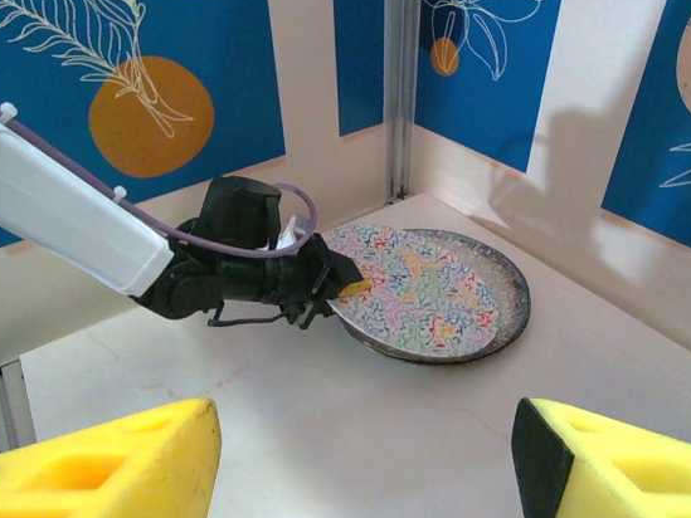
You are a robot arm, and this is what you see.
the floral plate seen at [433, 287] distance from viewpoint - 0.660 m
the dark-rimmed speckled plate seen at [511, 311] to point [553, 77] dist - 0.316 m
range point [515, 171] to the floral plate seen at [433, 287] - 0.244 m
